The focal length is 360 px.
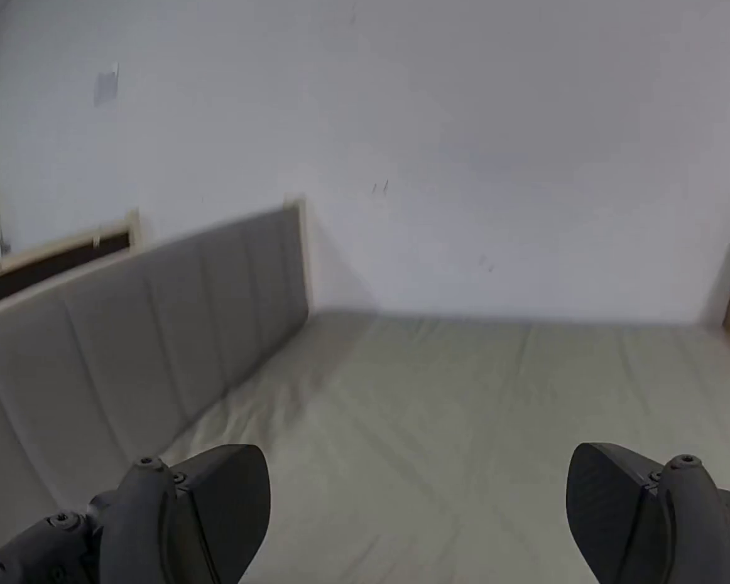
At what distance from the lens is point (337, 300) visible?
1231 mm

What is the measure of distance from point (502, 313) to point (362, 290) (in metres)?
0.466

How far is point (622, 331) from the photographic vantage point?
34.82 inches

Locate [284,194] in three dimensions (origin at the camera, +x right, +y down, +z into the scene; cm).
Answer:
(-27.5, -32.4, 115.8)

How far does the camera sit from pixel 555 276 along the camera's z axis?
0.983 metres

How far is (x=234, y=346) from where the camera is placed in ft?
2.668

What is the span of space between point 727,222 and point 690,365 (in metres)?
0.545

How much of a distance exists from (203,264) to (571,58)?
1.103m

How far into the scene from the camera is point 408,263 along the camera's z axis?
111.4cm

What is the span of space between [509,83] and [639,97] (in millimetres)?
408

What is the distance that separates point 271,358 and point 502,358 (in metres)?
0.603

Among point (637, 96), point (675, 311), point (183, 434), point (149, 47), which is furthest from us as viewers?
point (149, 47)

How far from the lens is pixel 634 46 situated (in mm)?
666

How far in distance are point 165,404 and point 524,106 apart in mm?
1143

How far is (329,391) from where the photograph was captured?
0.767 m

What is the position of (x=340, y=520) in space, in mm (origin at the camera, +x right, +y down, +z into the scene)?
(-46, 329, 450)

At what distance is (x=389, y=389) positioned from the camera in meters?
0.759

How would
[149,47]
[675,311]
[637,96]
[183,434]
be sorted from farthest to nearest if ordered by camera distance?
[149,47], [675,311], [637,96], [183,434]

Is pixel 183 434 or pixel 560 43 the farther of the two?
pixel 560 43

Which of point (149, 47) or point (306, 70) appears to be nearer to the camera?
point (306, 70)

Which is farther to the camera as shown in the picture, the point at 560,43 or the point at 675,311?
the point at 675,311

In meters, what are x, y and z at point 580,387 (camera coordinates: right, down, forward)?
(0.470, 0.217, 0.673)

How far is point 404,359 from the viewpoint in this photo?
87.6 centimetres
